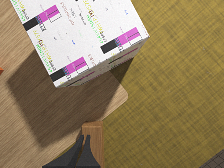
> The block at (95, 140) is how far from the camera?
approx. 7.1 in
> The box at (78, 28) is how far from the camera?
approx. 4.4 in
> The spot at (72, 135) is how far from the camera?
approx. 8.3 in
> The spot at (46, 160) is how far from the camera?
approx. 8.4 in
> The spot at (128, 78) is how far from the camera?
approx. 8.1 in
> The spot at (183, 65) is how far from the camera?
approx. 7.9 in
